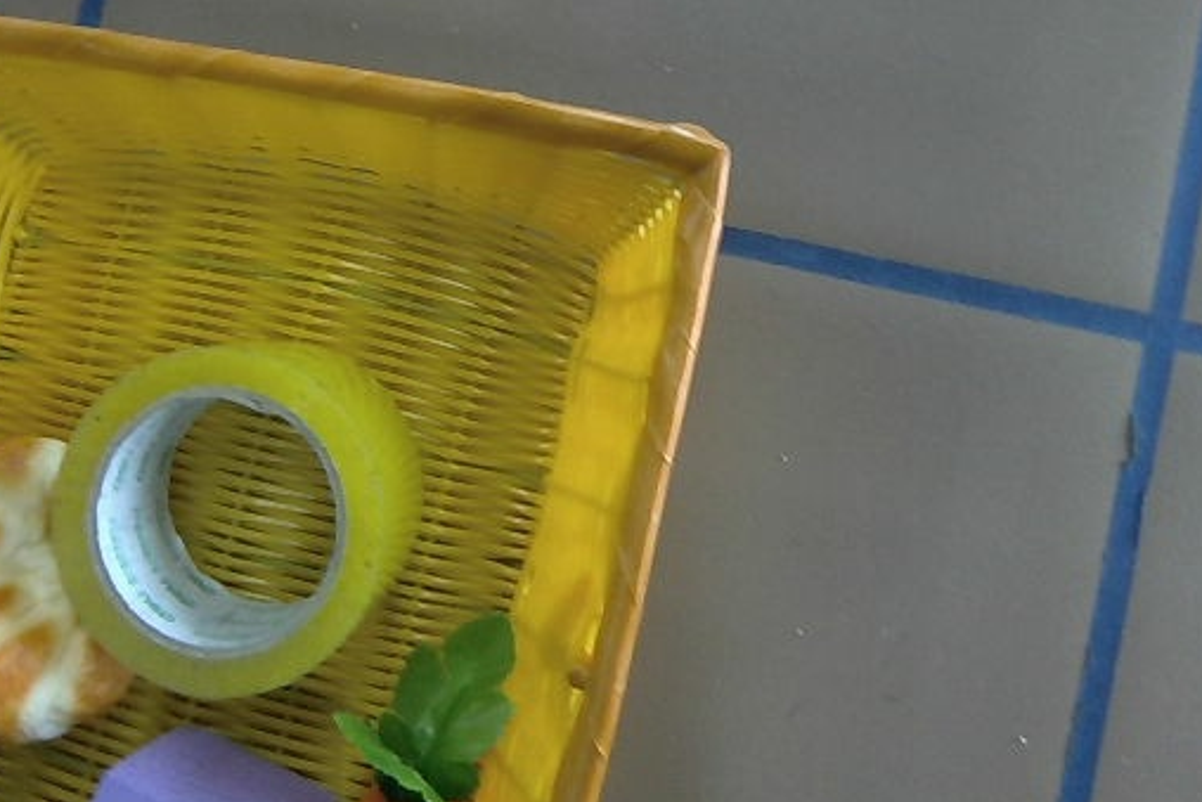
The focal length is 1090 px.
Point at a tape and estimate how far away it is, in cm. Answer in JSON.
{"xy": [202, 639], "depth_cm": 34.1}
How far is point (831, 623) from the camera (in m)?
0.37
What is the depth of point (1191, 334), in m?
0.37
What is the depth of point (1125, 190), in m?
0.38
